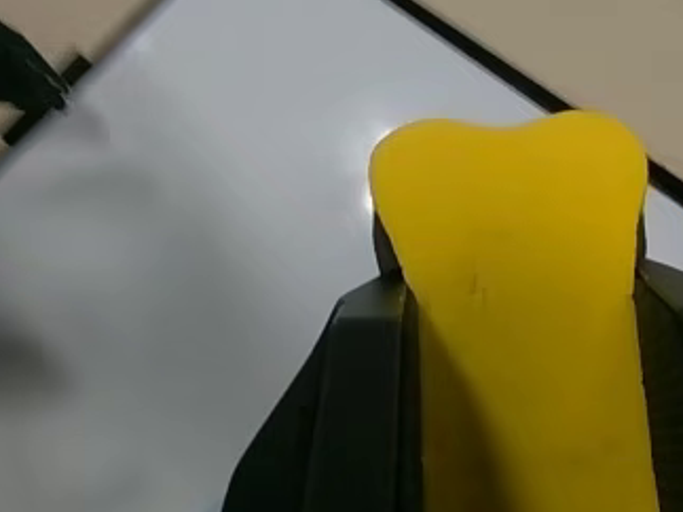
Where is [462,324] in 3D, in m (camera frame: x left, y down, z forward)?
(-0.014, 0.008, 0.092)

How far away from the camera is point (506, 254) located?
96mm

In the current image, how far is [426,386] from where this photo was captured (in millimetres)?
89

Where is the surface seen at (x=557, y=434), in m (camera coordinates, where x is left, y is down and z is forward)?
(-0.023, 0.019, 0.086)

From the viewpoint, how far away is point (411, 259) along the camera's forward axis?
0.319ft

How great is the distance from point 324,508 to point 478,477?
0.026m

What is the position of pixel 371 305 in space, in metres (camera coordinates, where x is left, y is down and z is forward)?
(-0.003, 0.005, 0.091)

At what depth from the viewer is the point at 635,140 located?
0.337 ft

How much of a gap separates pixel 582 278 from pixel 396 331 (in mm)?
25

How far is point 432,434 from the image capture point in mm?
87

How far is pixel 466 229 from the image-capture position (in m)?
0.098

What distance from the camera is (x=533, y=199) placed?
98mm

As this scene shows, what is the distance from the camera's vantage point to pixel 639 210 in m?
0.098

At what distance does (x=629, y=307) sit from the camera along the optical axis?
3.62 inches
